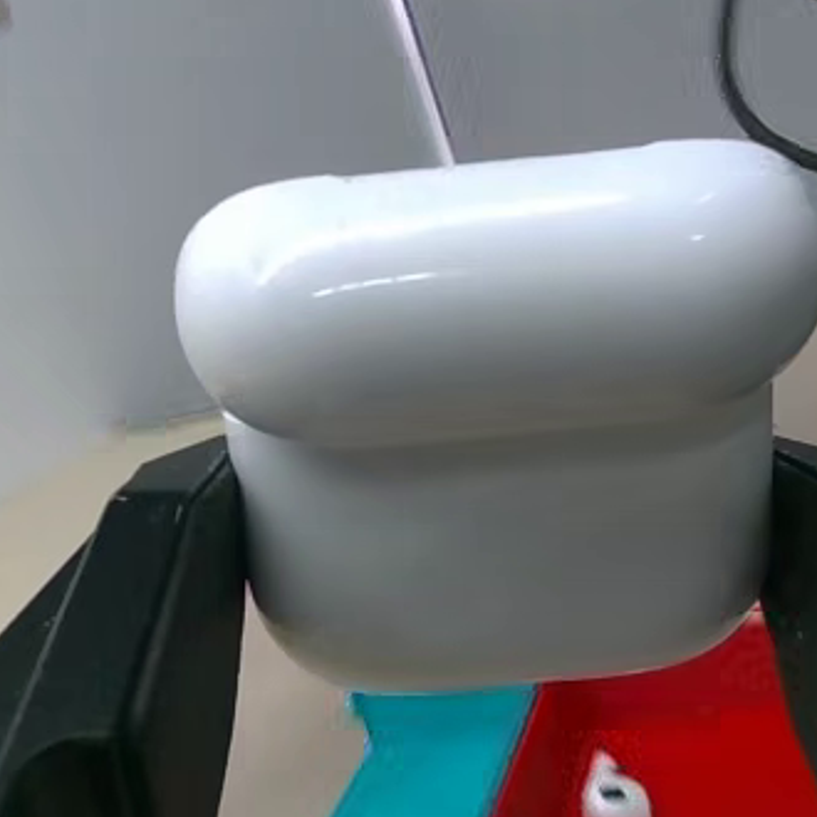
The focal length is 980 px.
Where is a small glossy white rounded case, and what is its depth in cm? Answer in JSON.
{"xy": [488, 377], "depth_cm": 7.4}
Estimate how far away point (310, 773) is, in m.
0.32
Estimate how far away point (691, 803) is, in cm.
25.0
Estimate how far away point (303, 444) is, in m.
0.08
